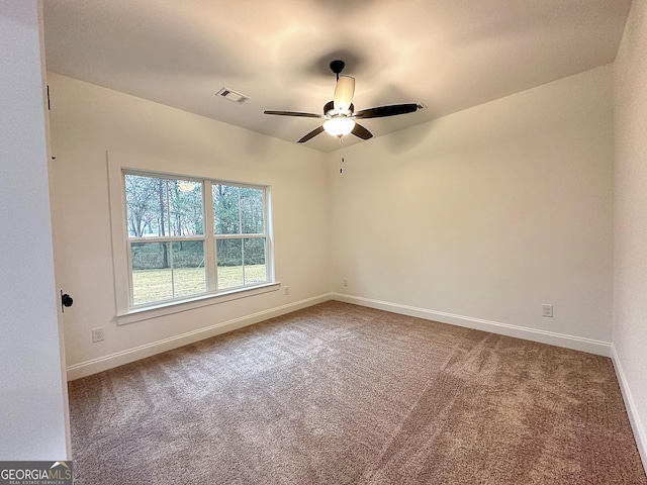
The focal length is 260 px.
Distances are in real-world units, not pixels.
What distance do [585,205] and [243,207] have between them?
390 cm

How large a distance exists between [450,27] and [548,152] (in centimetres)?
176

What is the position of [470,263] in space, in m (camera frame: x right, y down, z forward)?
(1.86, 0.26, 3.33)

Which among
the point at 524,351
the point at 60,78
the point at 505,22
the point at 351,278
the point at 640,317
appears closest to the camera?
the point at 640,317

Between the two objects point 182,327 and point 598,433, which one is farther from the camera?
point 182,327

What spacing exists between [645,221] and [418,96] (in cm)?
221

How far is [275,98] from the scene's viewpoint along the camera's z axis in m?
2.84

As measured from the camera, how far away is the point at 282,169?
409 cm

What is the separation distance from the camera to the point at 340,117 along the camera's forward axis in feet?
7.24

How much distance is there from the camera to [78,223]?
2387mm

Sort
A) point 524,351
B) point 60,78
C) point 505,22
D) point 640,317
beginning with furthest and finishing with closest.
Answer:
point 524,351
point 60,78
point 505,22
point 640,317

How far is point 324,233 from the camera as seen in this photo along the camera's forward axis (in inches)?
190

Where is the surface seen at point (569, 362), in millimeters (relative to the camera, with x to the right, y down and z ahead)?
(2289, 1114, 2449)

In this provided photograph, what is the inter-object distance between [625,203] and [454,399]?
1.96 metres

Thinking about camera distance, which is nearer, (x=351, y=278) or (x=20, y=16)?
(x=20, y=16)

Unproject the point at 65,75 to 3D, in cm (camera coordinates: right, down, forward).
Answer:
(-225, -146, 230)

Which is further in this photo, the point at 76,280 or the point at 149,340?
the point at 149,340

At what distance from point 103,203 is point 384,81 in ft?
9.72

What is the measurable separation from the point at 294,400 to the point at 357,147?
3.77 meters

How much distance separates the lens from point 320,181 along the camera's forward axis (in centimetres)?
474

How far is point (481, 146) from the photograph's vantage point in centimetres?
317

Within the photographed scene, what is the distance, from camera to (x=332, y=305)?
14.8ft

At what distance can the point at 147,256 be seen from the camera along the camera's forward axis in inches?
113
